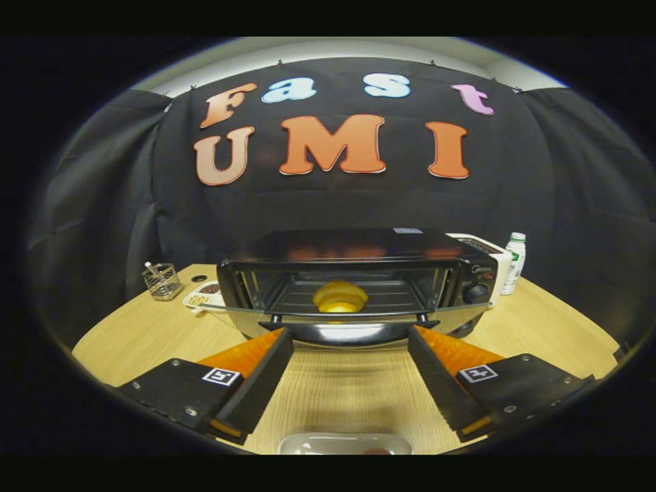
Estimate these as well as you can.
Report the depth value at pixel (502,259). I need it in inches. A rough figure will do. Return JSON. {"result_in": 13}
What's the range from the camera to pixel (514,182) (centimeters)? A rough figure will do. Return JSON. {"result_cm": 62}
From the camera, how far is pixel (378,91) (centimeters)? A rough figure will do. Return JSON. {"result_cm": 61}
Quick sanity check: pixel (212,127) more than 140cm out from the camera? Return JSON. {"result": false}
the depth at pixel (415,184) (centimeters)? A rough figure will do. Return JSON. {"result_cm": 72}
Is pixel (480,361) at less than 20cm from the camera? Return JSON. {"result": true}
